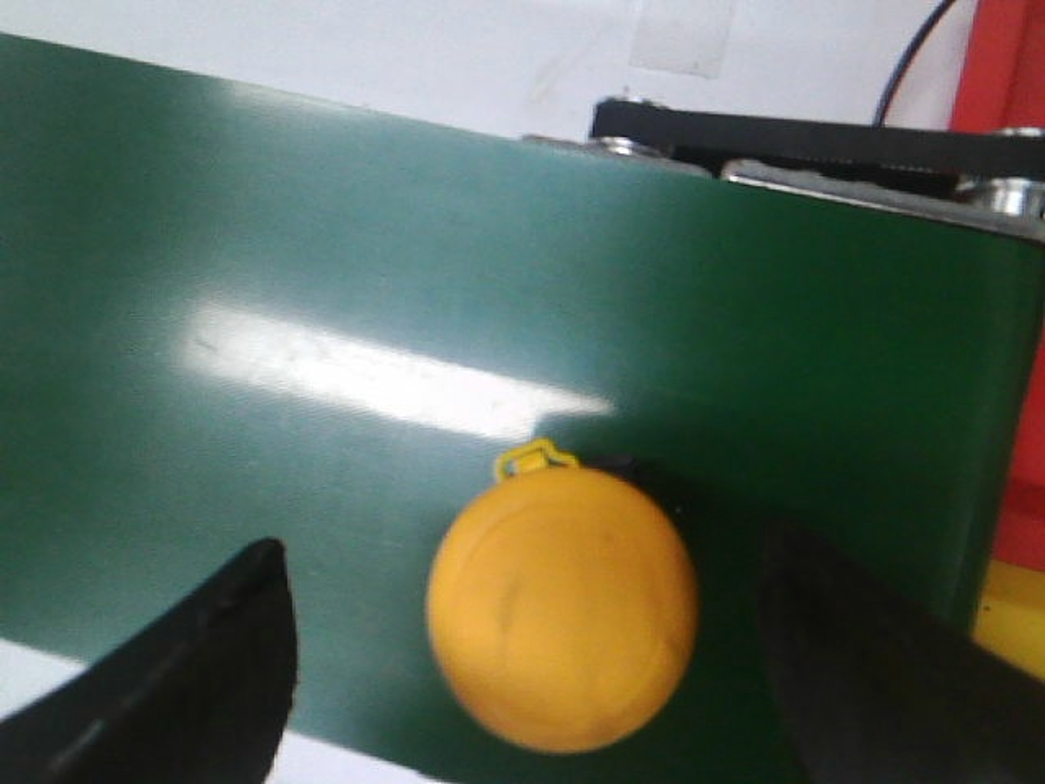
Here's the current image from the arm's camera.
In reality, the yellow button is 4.6 cm wide.
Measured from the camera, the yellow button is 13.0 cm away.
